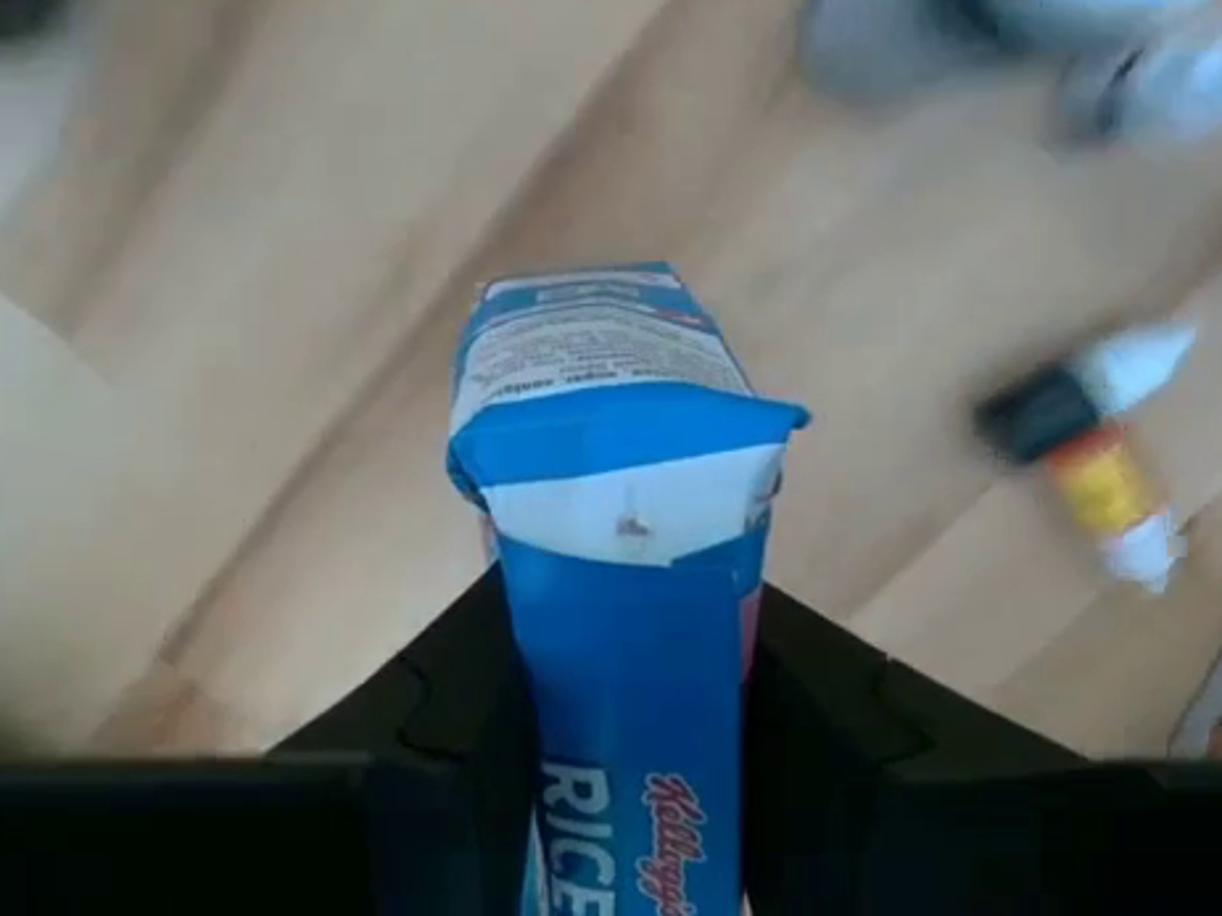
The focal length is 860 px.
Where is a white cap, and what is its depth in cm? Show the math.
Location: (1128, 365)
Edges: (1123, 334), (1159, 389)
Span in the image = √((1159 − 1123)² + (389 − 334)²) = 66 px
True span ≈ 1.5 cm
Distance = focal length × true span ÷ span in the image = 860 × 1.5 ÷ 66 = 19.5 cm
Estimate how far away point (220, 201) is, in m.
0.20
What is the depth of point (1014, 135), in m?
0.19
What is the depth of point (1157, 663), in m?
0.23
